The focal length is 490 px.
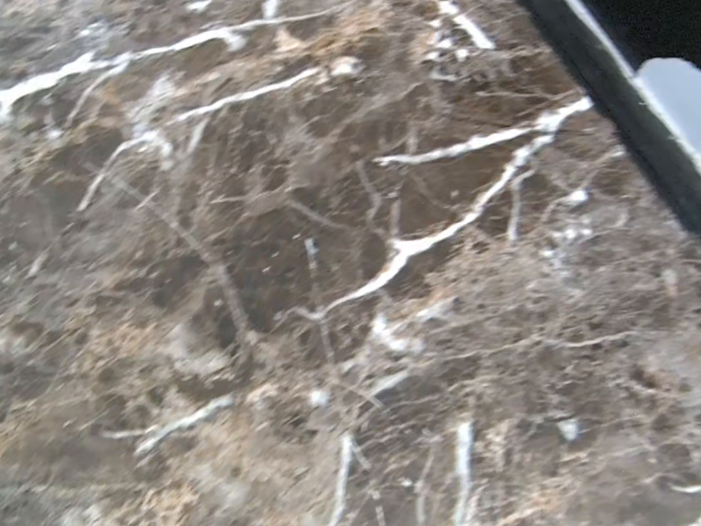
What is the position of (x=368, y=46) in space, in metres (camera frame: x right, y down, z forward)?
(0.008, -0.113, 0.280)

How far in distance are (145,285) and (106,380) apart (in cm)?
4.6

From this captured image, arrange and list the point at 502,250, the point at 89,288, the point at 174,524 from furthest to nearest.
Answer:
1. the point at 502,250
2. the point at 89,288
3. the point at 174,524

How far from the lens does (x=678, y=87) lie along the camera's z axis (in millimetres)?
323

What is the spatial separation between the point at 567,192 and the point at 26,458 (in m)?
0.286

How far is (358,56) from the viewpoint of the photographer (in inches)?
10.94

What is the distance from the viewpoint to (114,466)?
20.5 centimetres

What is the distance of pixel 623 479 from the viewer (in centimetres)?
22.7

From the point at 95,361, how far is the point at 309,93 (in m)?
0.171

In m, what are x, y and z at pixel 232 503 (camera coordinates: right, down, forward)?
(-0.053, 0.099, 0.207)

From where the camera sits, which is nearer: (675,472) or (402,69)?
(675,472)

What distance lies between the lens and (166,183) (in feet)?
0.807

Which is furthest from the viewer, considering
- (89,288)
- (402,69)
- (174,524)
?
(402,69)

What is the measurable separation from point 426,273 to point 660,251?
0.113m

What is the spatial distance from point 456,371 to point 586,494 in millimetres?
70

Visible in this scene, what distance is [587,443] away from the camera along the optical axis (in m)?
0.230

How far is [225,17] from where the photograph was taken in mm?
278

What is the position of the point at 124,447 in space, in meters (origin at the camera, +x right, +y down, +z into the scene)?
(-0.103, 0.079, 0.208)

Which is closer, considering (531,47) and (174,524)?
(174,524)

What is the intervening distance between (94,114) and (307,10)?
0.436 ft

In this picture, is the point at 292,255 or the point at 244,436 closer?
the point at 244,436

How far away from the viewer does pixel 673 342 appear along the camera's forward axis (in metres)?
0.247

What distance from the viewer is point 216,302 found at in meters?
0.231
